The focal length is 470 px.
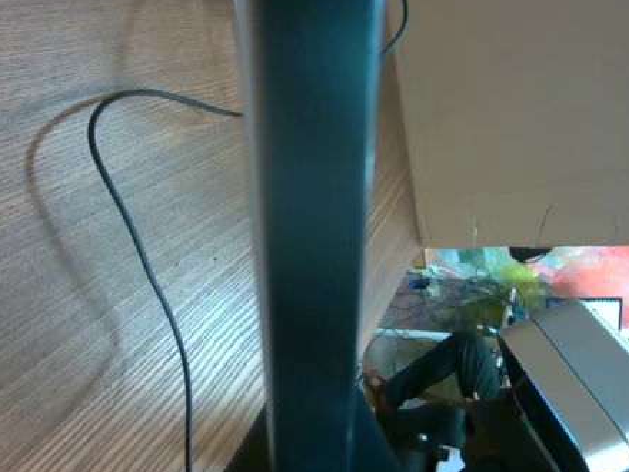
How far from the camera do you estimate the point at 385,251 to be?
78.0cm

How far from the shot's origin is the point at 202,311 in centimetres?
39.7

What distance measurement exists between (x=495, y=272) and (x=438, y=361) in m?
0.702

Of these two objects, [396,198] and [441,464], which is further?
[396,198]

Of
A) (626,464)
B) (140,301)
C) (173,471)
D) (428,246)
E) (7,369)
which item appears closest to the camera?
(626,464)

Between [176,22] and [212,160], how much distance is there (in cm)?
11.2

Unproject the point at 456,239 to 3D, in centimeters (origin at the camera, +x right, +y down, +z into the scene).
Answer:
(28.2, 0.7, 91.6)

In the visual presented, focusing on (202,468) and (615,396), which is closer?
(615,396)

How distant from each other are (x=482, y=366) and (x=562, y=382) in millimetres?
1876

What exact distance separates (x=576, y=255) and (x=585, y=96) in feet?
5.641

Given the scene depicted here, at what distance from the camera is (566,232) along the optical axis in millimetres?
797

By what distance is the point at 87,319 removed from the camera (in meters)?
0.303

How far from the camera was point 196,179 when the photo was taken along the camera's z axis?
0.391 meters

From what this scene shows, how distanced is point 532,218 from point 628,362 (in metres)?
0.780

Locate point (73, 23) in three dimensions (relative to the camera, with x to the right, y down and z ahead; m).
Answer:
(-0.152, -0.134, 0.294)

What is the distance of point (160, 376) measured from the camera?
1.173ft

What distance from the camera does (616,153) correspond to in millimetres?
702

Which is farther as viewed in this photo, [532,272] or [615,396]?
[532,272]

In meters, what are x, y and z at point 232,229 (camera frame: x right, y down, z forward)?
(-0.076, -0.006, 0.432)

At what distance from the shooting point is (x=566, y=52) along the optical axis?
2.202ft

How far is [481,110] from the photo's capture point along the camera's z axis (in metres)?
0.771

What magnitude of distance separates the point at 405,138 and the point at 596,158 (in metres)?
0.314

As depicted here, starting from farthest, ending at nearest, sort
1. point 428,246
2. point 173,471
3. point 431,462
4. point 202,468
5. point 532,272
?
point 532,272 > point 428,246 > point 431,462 > point 202,468 > point 173,471
